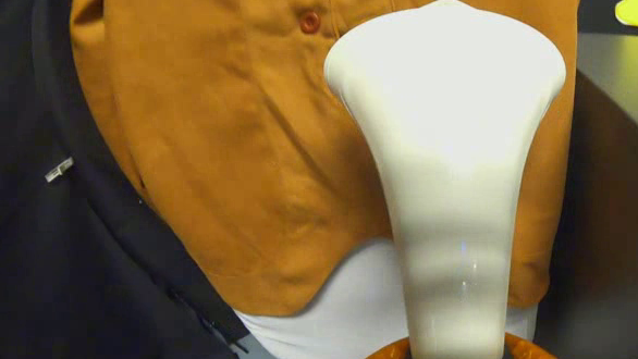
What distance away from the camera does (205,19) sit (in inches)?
8.91

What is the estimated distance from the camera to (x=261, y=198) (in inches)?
11.31

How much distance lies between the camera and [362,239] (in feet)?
0.935

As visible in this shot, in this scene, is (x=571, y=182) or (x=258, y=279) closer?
(x=571, y=182)

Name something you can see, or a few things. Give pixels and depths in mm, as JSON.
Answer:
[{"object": "lowest visible button", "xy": [308, 22], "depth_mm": 211}, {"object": "white garment steamer", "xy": [449, 162], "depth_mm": 101}, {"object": "orange-brown button-up shirt", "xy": [246, 62], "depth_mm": 237}]

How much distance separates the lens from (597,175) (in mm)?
160

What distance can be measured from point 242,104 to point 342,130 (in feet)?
0.259

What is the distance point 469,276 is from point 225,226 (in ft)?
0.809

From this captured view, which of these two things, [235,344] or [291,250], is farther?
[235,344]

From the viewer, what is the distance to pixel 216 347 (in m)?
1.290

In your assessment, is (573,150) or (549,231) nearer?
(573,150)

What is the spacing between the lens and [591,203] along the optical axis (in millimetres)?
171

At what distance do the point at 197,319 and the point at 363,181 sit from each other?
1.253 meters

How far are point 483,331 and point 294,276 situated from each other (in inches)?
9.53

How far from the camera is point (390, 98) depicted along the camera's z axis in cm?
11.4

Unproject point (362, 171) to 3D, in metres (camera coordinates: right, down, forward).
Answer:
(0.030, -0.006, 0.248)

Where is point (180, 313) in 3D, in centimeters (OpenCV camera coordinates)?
(-57.7, 54.1, 119.1)

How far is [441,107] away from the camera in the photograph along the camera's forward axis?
105 mm
